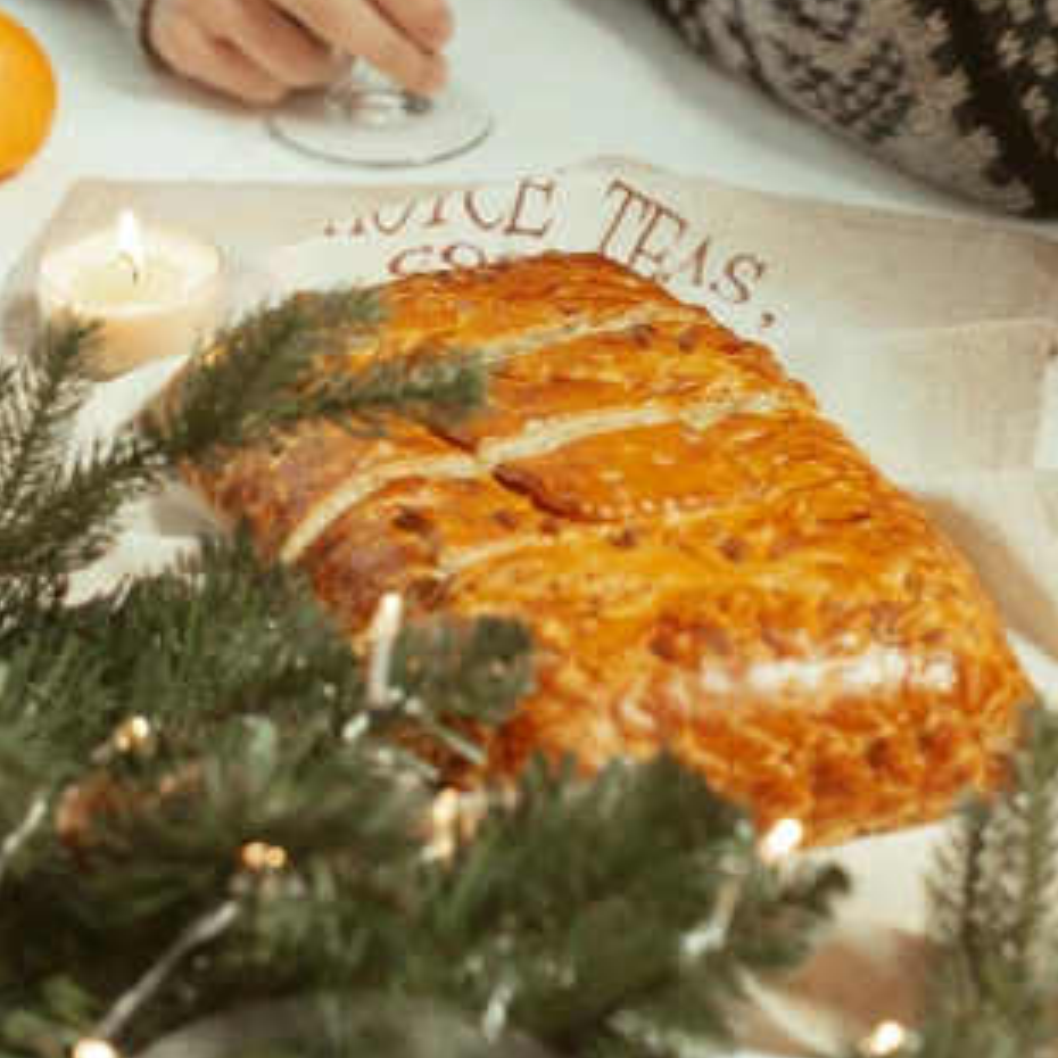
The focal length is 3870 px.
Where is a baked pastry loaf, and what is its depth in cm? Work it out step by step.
Location: (660, 551)
Edge pixels: (319, 428), (1008, 742)
Apparent size = sqrt((1008 - 319)^2 + (742 - 428)^2) = 757 px
Physical size ≈ 17.3 cm
Distance from the camera = focal length * physical size / apparent size = 3870 * 17.3 / 757 = 88.4 cm
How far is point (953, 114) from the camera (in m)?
1.075
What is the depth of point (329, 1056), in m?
0.669
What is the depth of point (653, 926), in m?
0.763
